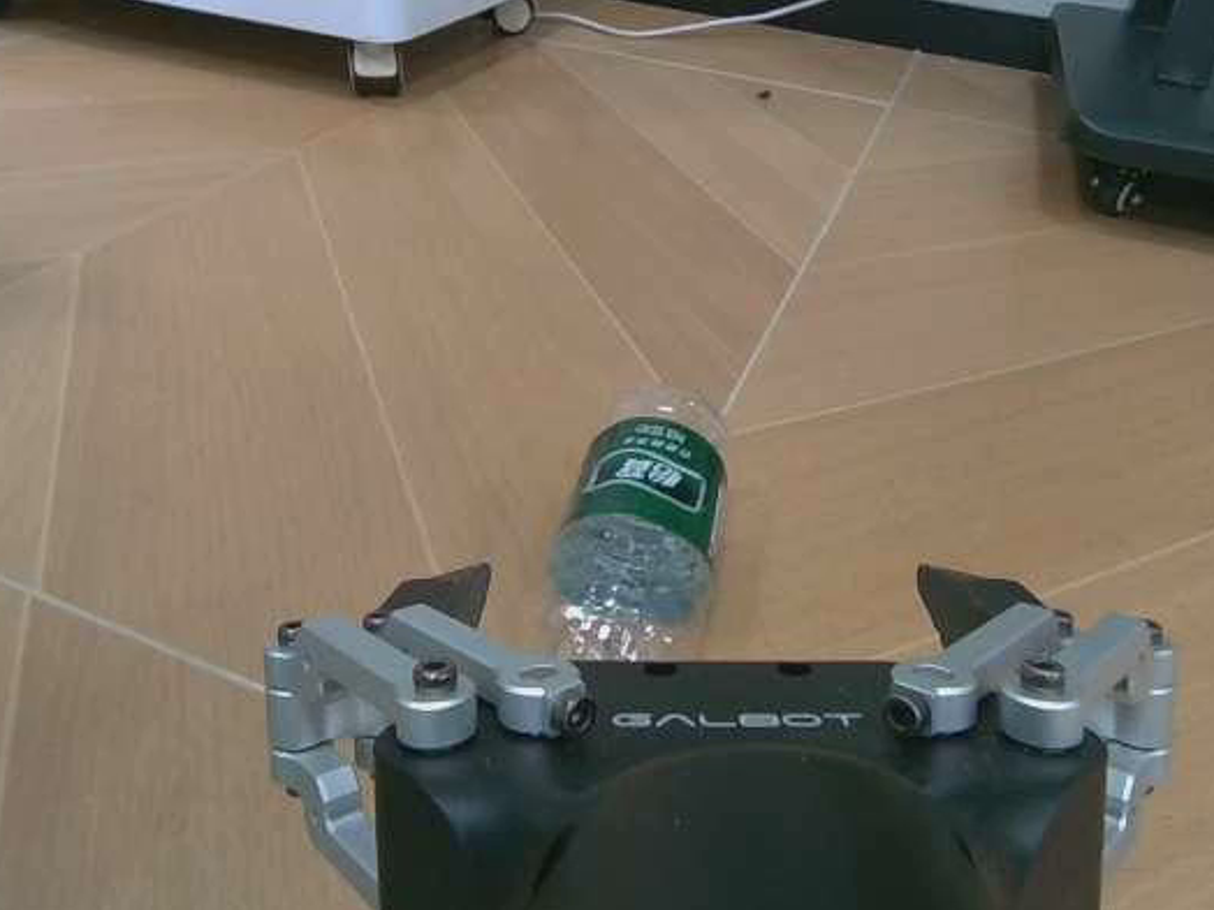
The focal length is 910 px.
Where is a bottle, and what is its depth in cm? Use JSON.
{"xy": [633, 559], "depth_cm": 31.8}
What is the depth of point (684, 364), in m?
0.505
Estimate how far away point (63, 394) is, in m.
0.441
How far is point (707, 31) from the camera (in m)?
1.099
